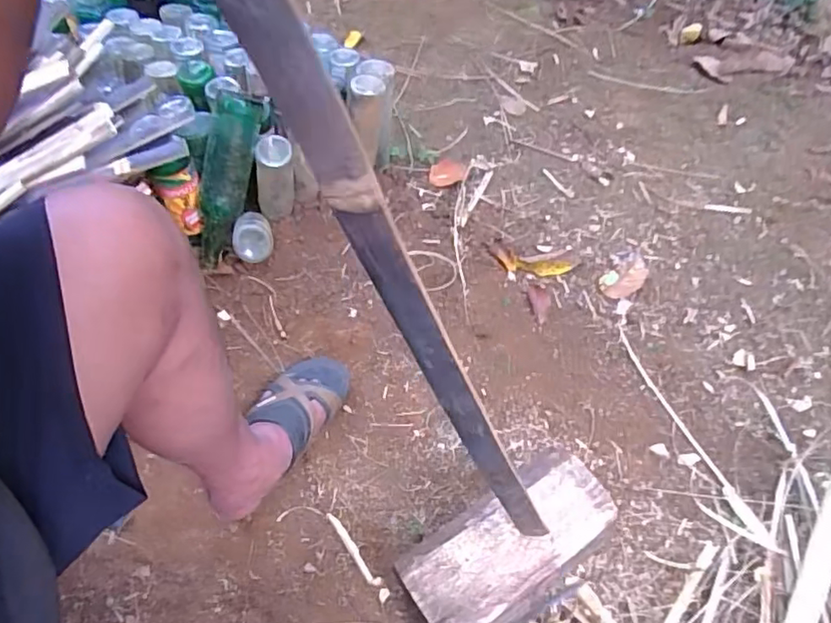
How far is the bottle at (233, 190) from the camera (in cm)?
94.2
